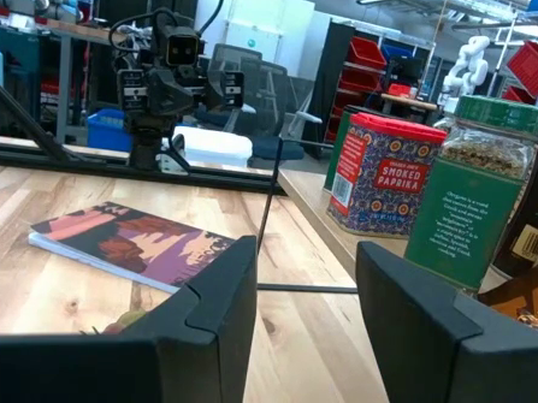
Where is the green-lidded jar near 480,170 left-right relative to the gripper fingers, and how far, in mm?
93 mm to the right
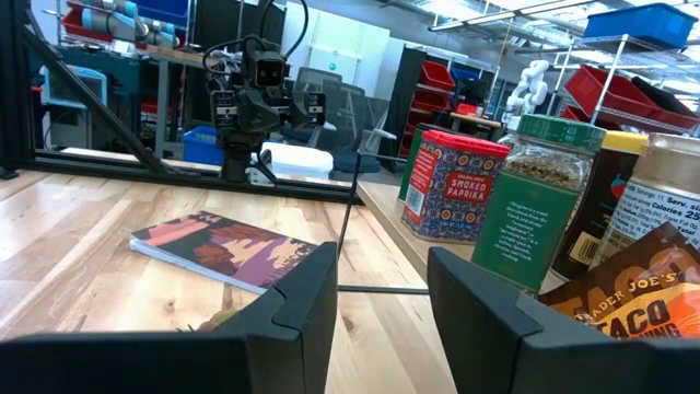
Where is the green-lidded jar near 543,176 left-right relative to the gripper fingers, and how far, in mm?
94 mm to the right
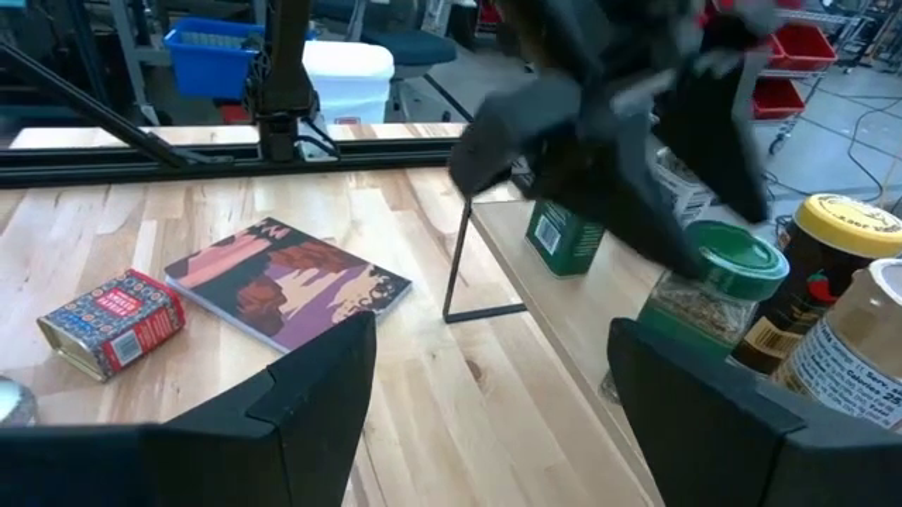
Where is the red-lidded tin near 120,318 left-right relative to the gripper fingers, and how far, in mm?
292 mm to the left
